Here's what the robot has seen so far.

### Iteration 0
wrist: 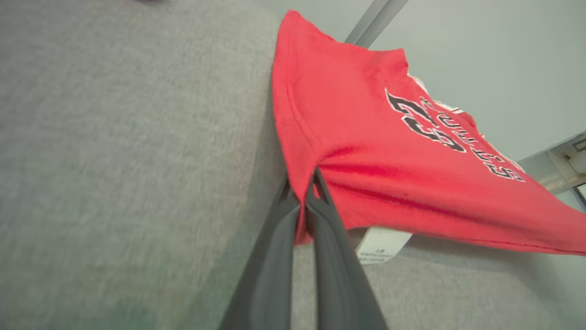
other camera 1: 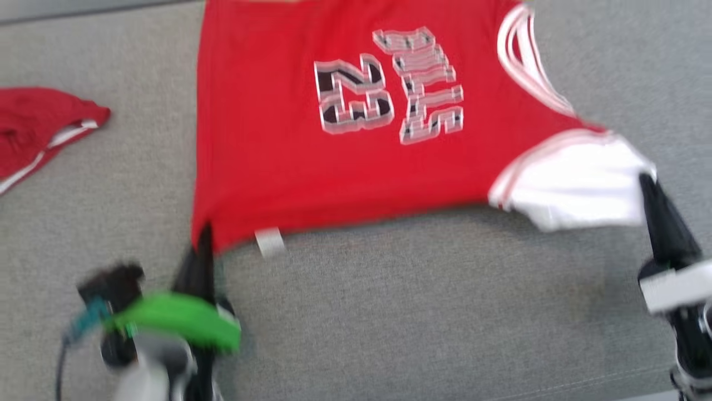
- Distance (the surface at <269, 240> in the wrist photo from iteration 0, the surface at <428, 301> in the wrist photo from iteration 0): 14.8 centimeters
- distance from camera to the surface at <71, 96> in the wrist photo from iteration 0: 10.9 centimeters

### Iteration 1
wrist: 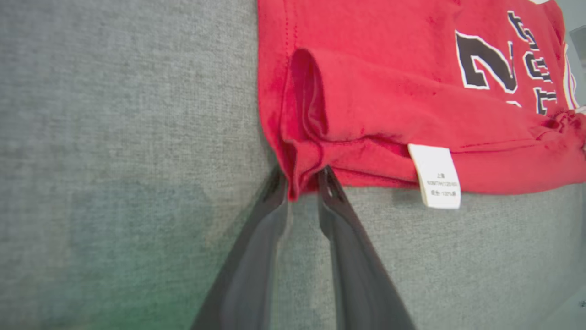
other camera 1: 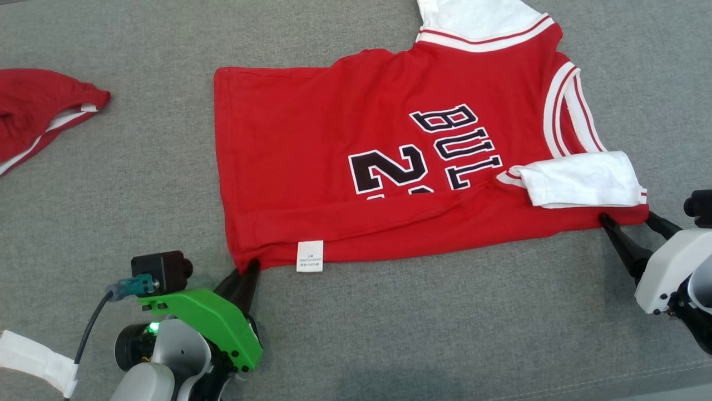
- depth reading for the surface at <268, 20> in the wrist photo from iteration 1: 9.9 centimeters
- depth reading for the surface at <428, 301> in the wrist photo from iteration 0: 14.9 centimeters
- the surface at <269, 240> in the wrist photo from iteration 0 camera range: 6.8 centimeters
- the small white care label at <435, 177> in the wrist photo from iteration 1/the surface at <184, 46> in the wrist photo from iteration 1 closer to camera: the surface at <184, 46> in the wrist photo from iteration 1
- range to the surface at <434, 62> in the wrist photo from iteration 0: 63.5 centimeters
